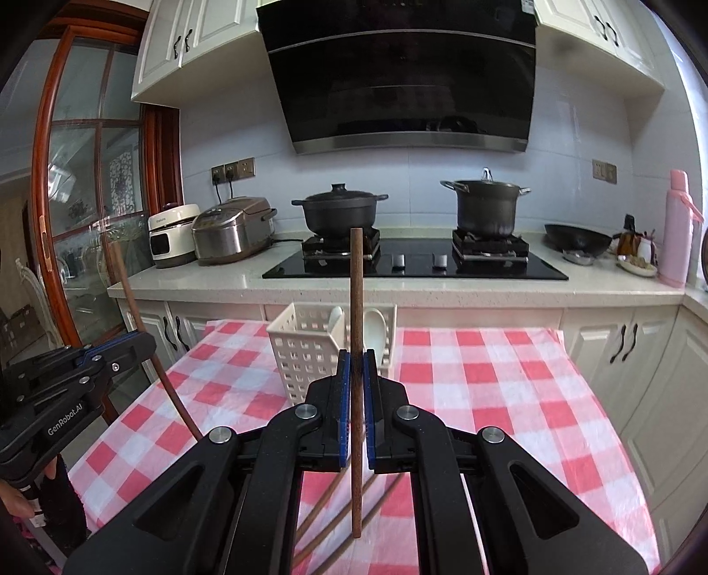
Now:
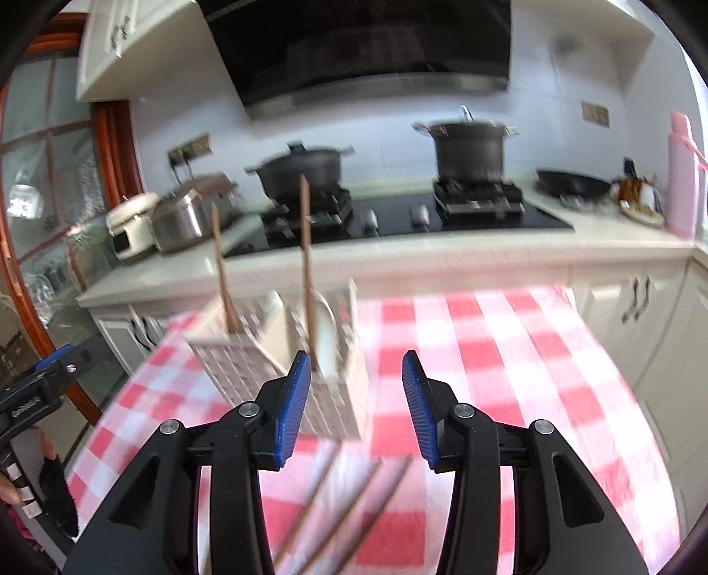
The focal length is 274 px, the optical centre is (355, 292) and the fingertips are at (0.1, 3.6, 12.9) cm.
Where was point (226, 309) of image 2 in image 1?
[295, 311]
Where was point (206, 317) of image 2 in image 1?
[281, 314]
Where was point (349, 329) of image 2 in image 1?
[389, 342]
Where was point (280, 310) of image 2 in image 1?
[341, 320]
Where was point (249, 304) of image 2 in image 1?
[312, 313]
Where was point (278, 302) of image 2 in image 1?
[341, 313]
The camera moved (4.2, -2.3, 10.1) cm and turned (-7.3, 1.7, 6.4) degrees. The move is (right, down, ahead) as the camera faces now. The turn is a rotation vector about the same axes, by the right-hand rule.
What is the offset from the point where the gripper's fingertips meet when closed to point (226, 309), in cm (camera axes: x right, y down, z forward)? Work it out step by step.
In image 1: (295, 311)
Lens distortion: too large to triangulate
Depth by eye ≈ 26.9 cm
Right of the camera ≈ -13.8 cm
Down from the camera ≈ 1.9 cm
From the fingertips = (right, down, depth) − fingertips = (-13.8, 1.9, 26.9) − (0.1, 3.6, 12.9) = (-13.9, -1.7, 14.0) cm
Between the fingers? no
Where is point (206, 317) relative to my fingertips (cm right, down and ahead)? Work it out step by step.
In image 1: (281, 314)
Lens distortion: too large to triangulate
Depth by eye ≈ 24.1 cm
Right of the camera ≈ -14.8 cm
Down from the camera ≈ 2.5 cm
From the fingertips = (right, down, depth) − fingertips = (-14.8, 2.5, 24.1) − (0.1, 3.6, 12.9) = (-14.9, -1.1, 11.2) cm
Between the fingers? no
